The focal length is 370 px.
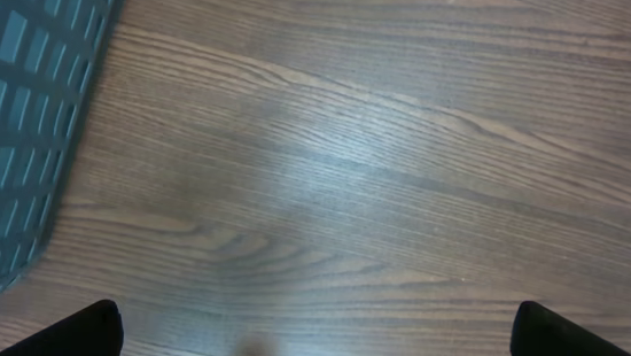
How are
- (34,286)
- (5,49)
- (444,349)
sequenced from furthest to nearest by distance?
(444,349)
(34,286)
(5,49)

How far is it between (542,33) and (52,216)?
0.493 metres

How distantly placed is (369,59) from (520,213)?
214 millimetres

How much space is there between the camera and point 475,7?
14.45 inches

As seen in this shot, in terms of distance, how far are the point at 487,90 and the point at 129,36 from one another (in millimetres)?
340

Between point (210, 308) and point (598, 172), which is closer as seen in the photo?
point (210, 308)

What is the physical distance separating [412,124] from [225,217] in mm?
198

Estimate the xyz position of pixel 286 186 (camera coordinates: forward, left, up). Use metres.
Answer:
(0.349, 0.027, -0.008)

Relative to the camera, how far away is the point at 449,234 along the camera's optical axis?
1.202 ft

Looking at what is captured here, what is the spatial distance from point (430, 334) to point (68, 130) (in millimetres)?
375

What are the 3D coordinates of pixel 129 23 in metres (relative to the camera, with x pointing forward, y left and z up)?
(0.334, 0.167, 0.138)

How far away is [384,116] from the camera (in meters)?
0.358

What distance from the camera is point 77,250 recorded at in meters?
0.331

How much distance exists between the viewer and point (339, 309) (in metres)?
0.356

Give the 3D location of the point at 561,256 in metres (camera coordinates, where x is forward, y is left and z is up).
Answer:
(0.379, -0.252, -0.081)

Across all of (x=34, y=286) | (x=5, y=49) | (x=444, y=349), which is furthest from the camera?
(x=444, y=349)

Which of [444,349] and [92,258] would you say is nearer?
[92,258]

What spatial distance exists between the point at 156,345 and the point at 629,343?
483 millimetres

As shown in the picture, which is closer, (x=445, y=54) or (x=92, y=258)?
(x=92, y=258)

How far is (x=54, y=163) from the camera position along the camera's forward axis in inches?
11.52

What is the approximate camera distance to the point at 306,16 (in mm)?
350

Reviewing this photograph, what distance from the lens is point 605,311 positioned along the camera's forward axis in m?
0.385

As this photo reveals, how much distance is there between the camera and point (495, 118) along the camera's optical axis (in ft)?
1.214
